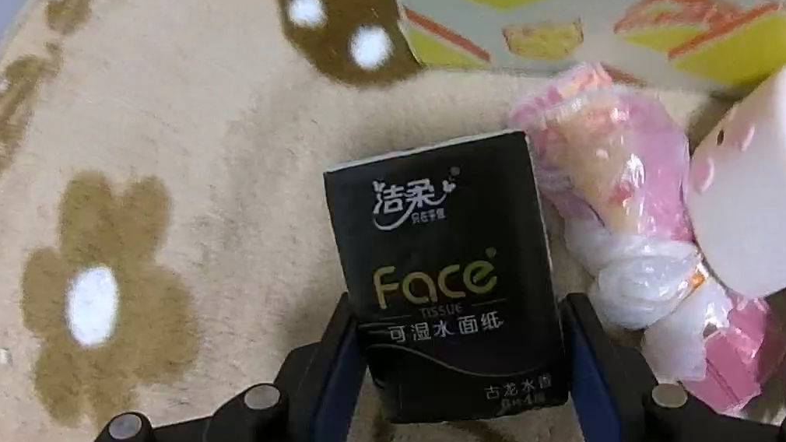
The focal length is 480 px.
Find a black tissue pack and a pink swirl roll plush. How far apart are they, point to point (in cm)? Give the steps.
Black tissue pack: at (439, 230), depth: about 9.9 cm
Pink swirl roll plush: at (780, 181), depth: about 11.0 cm
Offset in the image plane: about 9.2 cm
Depth offset = 11.0 - 9.9 = 1.1 cm
Distance = sqrt(offset in the image plane^2 + depth offset^2) = sqrt(9.2^2 + 1.1^2) = 9.3 cm
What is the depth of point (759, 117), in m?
0.122
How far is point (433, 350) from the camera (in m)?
0.100
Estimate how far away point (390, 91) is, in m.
0.189
